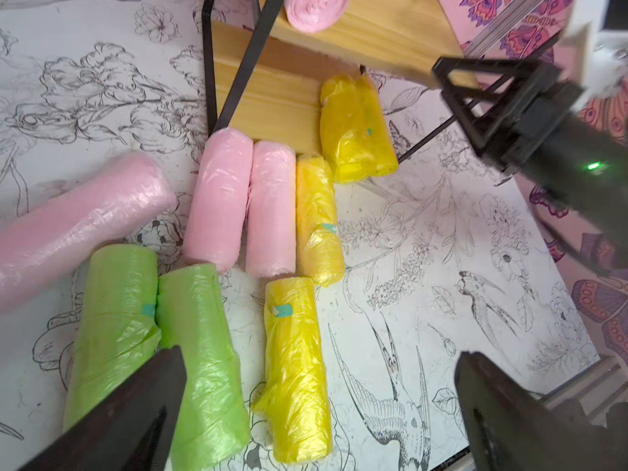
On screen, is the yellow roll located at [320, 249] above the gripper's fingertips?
yes
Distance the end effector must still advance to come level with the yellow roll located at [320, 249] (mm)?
209
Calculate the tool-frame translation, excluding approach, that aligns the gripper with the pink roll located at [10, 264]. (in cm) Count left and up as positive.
[21.0, -4.6]
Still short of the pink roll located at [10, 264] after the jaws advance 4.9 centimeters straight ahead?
yes
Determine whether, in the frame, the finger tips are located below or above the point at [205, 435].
above
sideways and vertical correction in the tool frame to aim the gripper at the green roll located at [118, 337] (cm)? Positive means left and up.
[14.1, -9.2]
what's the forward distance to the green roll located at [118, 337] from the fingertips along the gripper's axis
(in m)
0.086
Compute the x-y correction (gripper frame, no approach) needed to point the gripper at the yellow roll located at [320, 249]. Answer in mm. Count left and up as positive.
[3, -112]
